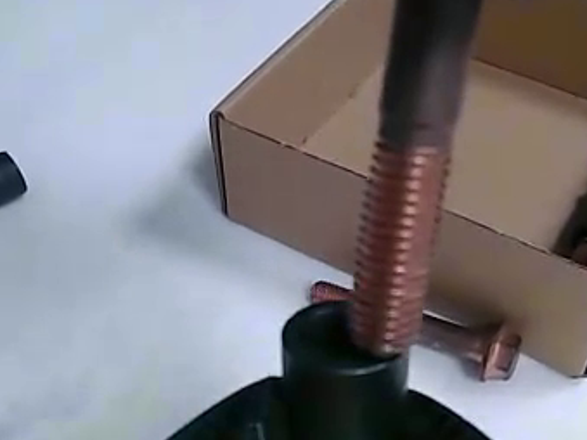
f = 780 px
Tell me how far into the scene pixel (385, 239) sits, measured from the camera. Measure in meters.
About 0.107 m
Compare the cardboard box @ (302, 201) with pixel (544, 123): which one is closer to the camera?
The cardboard box @ (302, 201)
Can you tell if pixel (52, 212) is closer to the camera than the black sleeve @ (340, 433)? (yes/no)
No
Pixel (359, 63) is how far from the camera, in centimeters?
About 36.1 cm
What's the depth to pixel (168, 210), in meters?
About 0.318 m
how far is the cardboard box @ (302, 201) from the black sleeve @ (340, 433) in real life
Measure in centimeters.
About 16.5 cm
